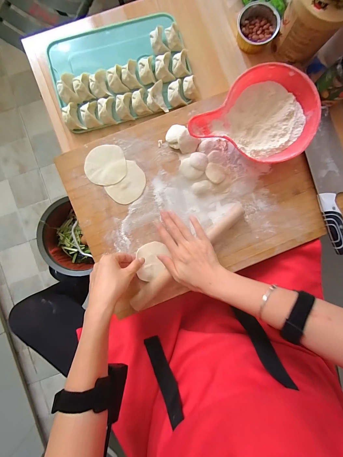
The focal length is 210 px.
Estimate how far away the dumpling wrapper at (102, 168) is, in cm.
41.8
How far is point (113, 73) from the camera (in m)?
0.414
